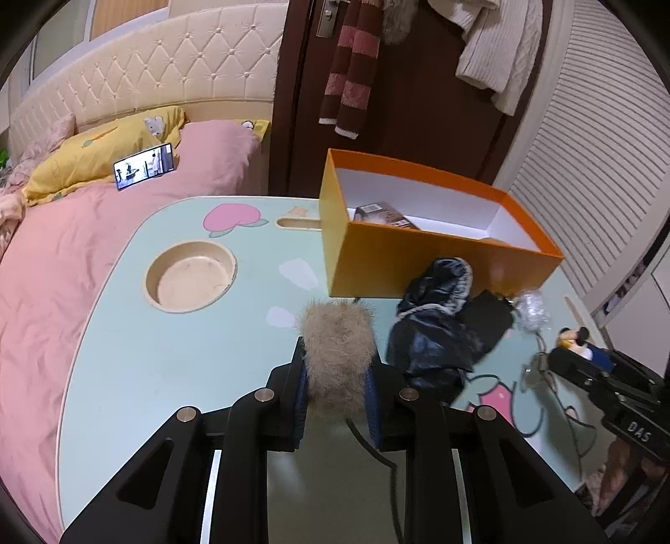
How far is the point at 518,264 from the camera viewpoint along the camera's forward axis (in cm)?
17.9

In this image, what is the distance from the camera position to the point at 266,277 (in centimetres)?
19.0

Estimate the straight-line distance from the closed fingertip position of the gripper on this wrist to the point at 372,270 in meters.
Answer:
0.06

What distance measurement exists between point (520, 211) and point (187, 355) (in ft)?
1.20

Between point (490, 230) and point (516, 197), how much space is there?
24.17 inches

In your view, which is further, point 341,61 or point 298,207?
point 341,61

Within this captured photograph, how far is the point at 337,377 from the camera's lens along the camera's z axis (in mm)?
90

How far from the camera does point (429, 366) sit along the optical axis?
0.395 feet

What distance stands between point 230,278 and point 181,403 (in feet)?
0.32

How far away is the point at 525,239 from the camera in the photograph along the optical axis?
0.24 meters

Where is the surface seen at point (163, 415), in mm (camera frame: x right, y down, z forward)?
(-94, 76, 105)

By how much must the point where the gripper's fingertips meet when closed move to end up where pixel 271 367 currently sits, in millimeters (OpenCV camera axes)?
(-36, 17, 11)

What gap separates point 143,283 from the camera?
0.525 feet

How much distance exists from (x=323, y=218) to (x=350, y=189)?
5.2 cm

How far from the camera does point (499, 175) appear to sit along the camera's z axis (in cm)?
74.3

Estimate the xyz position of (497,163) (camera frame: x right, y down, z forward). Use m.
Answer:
(0.599, -0.423, 0.722)

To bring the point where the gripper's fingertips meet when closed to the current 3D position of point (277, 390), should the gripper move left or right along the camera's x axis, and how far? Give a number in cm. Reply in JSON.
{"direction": "left", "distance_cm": 1.9}

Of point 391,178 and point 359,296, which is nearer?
point 359,296

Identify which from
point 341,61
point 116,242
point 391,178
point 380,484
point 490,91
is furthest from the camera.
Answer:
point 490,91

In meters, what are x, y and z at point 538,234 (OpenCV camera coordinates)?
(0.237, -0.053, 0.222)

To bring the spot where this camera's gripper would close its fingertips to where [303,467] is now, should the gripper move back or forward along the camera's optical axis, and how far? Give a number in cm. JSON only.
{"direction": "back", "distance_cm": 2.5}

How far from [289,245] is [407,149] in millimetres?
712

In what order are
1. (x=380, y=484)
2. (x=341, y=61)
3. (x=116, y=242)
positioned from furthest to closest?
(x=341, y=61)
(x=116, y=242)
(x=380, y=484)

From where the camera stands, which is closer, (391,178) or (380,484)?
(380,484)

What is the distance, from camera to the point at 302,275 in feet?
0.65

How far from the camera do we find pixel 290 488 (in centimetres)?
9.5

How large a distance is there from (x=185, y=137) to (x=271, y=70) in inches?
12.47
